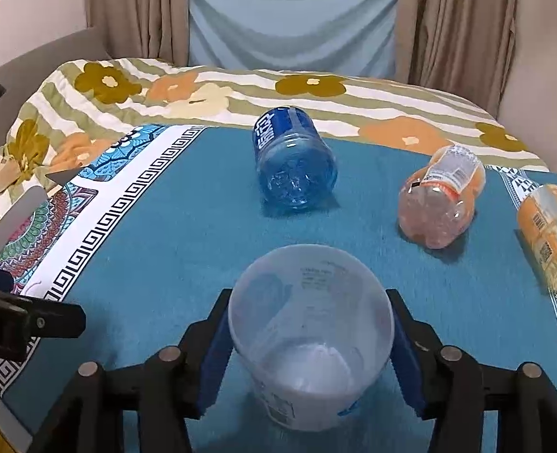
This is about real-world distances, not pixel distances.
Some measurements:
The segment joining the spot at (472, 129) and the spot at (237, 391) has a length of 39.7 inches.
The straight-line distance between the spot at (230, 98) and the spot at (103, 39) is 42.7 inches.
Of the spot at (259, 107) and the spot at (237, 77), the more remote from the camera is the spot at (237, 77).
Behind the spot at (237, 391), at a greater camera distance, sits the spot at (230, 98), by 30.4 inches.
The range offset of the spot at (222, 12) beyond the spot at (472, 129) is 17.1 inches.
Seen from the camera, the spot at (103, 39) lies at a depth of 46.4 inches.
